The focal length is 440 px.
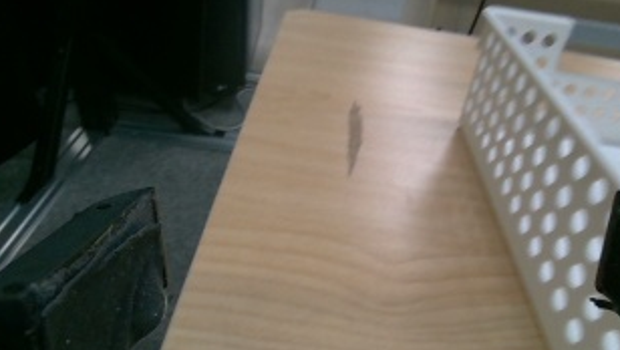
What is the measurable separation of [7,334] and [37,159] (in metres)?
1.289

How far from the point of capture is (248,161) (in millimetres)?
262

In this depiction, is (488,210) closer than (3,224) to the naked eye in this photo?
Yes

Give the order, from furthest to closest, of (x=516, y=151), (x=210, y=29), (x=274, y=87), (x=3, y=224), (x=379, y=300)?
(x=210, y=29), (x=3, y=224), (x=274, y=87), (x=516, y=151), (x=379, y=300)

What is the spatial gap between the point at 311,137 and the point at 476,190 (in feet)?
0.360

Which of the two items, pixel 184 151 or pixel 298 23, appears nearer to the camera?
pixel 298 23

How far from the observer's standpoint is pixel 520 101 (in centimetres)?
22.0

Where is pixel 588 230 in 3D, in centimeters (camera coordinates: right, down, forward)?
(10.4, 2.1, 15.5)

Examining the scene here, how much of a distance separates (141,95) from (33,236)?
1.793 feet

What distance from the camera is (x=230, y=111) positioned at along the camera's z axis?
1.486 meters

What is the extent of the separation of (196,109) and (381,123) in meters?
1.181

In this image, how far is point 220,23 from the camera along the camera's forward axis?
1318 millimetres

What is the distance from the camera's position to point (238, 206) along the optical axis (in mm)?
231

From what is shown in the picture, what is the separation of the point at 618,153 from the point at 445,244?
7.64 inches

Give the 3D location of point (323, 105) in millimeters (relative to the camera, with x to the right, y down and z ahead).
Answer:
(10, -51, 325)

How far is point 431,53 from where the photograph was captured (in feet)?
1.430

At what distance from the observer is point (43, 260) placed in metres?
0.063

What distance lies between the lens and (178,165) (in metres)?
1.283

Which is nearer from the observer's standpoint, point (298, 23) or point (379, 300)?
point (379, 300)

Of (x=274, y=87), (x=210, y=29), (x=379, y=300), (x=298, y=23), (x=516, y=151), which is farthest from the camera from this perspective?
(x=210, y=29)

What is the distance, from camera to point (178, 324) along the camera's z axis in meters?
0.173

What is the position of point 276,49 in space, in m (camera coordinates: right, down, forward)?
(-0.029, -0.111, 0.395)

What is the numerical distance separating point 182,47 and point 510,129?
1204 millimetres
